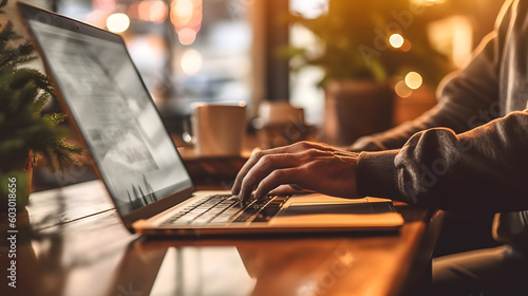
In camera coordinates, the laptop screen has a depth of 40.7 inches.
The laptop keyboard lies at roughly 38.6 inches from the camera.
The depth gap between the dark shirt cuff @ (378, 174) and the farther white coffee mug @ (219, 128) is 17.1 inches.
Between the point at (498, 41) and the point at (2, 130), the lens is nearest to the point at (2, 130).
